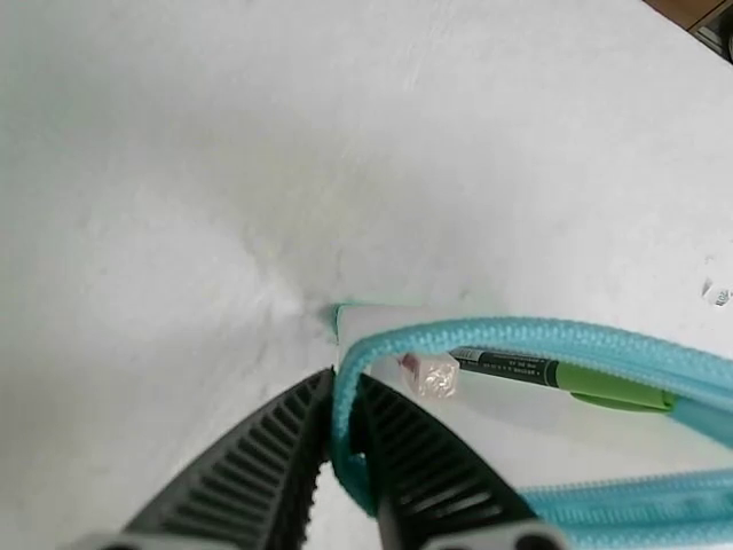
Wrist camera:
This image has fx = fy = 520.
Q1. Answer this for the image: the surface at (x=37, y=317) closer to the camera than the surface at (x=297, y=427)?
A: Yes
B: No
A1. B

